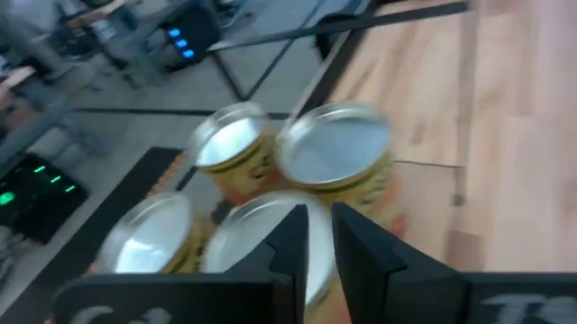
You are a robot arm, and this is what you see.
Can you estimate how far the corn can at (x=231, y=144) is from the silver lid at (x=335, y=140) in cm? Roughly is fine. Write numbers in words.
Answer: Eight centimetres
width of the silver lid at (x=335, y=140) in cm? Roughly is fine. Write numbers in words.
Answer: Seven centimetres
